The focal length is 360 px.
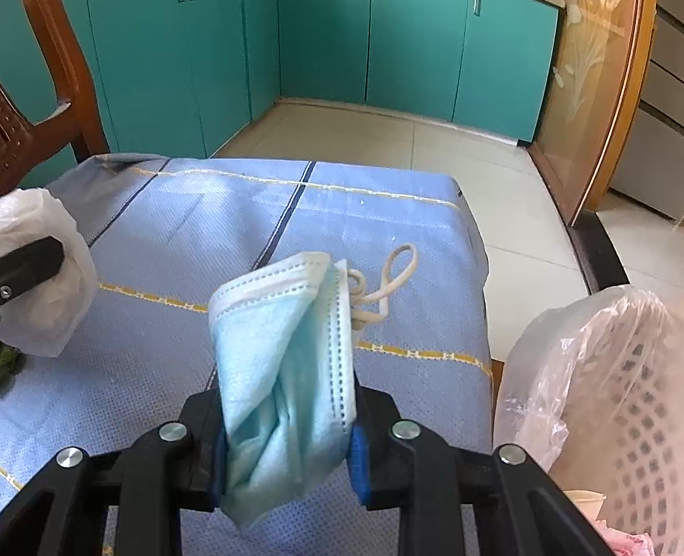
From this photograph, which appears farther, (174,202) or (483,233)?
(483,233)

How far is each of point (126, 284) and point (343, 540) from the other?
22.0cm

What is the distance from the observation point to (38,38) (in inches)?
8.19

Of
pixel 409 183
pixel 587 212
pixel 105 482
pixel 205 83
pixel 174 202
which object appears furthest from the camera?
pixel 587 212

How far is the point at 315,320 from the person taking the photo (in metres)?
0.097

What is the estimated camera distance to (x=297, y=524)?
0.132 m

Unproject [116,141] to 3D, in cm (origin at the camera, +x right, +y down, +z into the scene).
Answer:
(-52.0, -32.5, 67.3)

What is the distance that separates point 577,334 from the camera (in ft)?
0.473

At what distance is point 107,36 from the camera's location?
51.6cm

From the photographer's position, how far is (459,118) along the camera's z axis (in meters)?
1.538

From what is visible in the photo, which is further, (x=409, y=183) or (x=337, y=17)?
(x=337, y=17)

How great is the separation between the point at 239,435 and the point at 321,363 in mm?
29

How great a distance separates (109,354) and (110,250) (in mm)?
110

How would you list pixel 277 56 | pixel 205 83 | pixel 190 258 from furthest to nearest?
pixel 277 56
pixel 205 83
pixel 190 258

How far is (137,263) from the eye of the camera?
0.797 ft

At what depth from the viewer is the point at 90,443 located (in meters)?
0.143

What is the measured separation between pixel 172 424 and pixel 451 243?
0.240 m

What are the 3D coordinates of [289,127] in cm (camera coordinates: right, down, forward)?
(-21.3, -64.8, 142.7)

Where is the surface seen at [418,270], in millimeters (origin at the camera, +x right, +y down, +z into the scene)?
(54, -5, 249)

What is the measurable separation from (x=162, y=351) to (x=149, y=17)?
893 mm

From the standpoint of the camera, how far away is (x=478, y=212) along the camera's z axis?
1123mm

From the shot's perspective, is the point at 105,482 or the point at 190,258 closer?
the point at 105,482

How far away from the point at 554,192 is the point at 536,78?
22.43 inches
